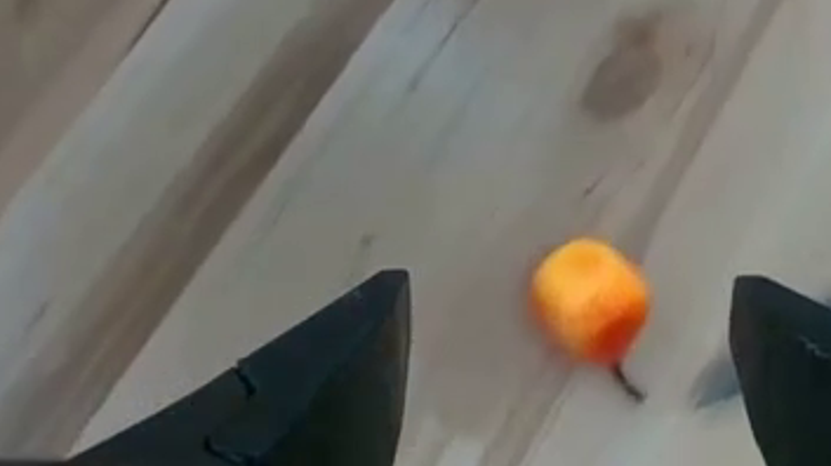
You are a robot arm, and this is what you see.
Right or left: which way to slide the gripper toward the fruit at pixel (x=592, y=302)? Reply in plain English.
Right.
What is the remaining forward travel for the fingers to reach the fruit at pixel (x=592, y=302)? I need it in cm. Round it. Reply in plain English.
7 centimetres ahead.
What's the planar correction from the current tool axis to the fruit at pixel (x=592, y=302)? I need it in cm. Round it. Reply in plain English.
Move the gripper 1 centimetre to the right and 4 centimetres down.
